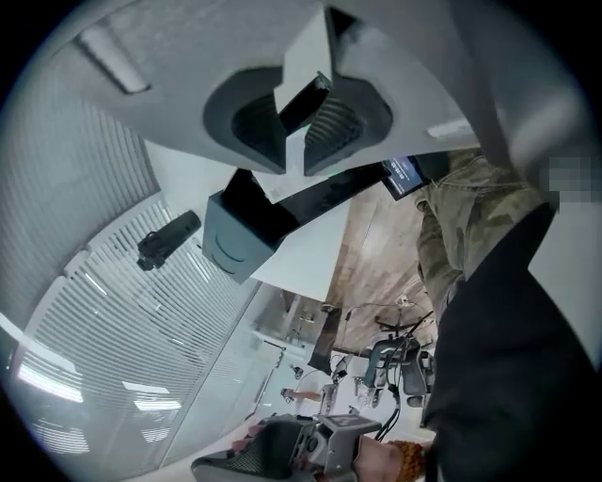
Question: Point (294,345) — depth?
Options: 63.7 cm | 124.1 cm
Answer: 124.1 cm

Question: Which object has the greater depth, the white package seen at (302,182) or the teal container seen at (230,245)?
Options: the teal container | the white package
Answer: the teal container

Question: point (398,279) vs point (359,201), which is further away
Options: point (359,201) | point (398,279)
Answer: point (398,279)

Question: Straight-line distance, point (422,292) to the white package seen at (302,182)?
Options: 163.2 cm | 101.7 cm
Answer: 163.2 cm

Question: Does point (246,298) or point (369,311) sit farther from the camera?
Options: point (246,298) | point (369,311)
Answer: point (369,311)

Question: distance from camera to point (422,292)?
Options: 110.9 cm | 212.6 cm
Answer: 110.9 cm

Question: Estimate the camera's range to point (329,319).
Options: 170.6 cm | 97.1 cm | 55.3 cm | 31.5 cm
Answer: 170.6 cm

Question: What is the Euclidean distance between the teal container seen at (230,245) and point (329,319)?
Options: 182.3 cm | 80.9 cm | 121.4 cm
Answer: 182.3 cm

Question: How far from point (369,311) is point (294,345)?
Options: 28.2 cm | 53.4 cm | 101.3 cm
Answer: 101.3 cm

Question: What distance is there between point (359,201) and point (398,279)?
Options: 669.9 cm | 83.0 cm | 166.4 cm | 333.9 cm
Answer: 83.0 cm

